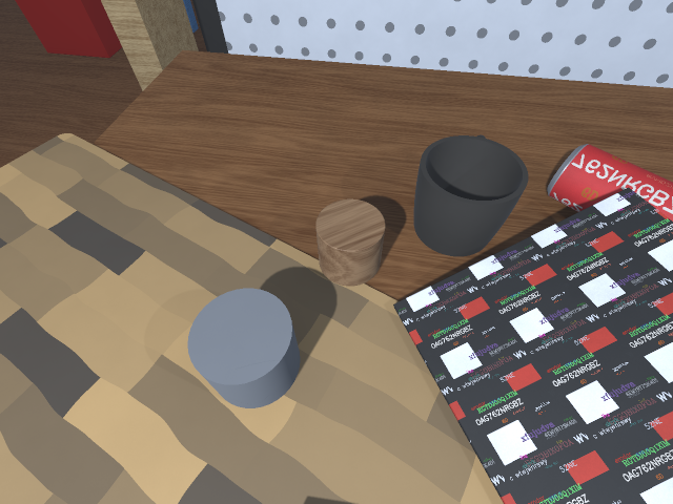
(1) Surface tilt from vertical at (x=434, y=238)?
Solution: 7 deg
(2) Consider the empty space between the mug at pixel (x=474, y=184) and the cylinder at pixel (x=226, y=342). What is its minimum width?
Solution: 13.4 cm
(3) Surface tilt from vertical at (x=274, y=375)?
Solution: 0 deg
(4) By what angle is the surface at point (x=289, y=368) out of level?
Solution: 90 deg
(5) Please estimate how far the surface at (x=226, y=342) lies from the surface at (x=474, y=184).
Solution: 24.7 cm
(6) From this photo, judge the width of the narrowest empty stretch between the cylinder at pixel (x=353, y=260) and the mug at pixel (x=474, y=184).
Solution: 3.6 cm
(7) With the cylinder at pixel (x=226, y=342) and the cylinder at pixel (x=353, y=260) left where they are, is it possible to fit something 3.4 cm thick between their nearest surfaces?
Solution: Yes
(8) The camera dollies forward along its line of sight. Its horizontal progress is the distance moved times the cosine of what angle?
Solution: 53 deg
